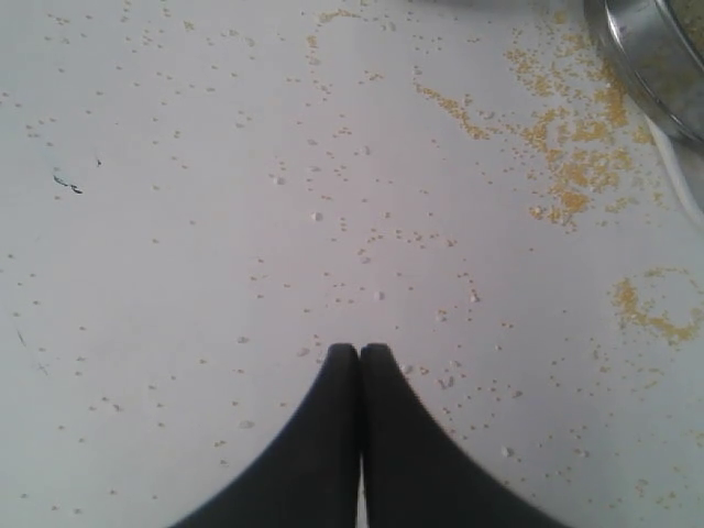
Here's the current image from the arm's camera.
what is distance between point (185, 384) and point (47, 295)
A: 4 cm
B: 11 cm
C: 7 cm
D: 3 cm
C
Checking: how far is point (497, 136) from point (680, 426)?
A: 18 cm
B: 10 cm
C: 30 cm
A
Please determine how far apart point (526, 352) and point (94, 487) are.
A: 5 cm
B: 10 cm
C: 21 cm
C
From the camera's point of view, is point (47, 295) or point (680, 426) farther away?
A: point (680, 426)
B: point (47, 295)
A
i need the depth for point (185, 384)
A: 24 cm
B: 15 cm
A
